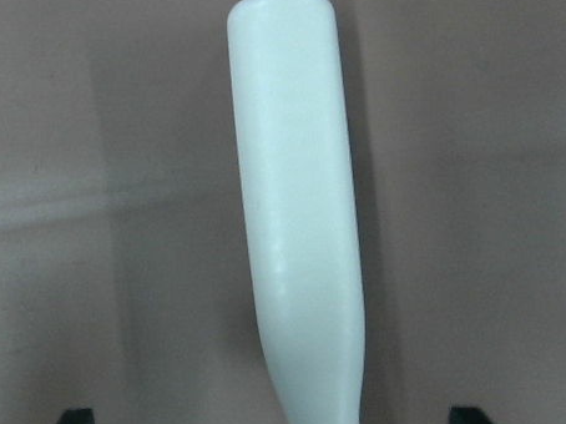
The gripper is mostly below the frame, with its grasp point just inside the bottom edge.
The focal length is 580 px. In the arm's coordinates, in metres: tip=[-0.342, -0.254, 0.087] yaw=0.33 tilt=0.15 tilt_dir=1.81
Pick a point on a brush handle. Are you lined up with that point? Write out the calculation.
Brush handle: pixel (296, 225)
Where the gripper would land: (265, 379)
Error right in the picture ≈ 0.010 m
Error up in the picture ≈ 0.055 m
Picture right, in the arm's axes = (cos(yaw), sin(yaw)) = (cos(0.33), sin(0.33)) = (0.946, 0.324)
Picture up, in the arm's axes = (-sin(yaw), cos(yaw)) = (-0.324, 0.946)
Move = error right * picture right + error up * picture up = 0.010 * (0.946, 0.324) + 0.055 * (-0.324, 0.946) = (-0.008, 0.055) m
New position = tip + move = (-0.342, -0.254) + (-0.008, 0.055) = (-0.350, -0.199) m
Length of the move = sqrt((-0.008)^2 + 0.055^2) = 0.056 m
Lined up (within 0.02 m)? 0.056 >= 0.02, so no
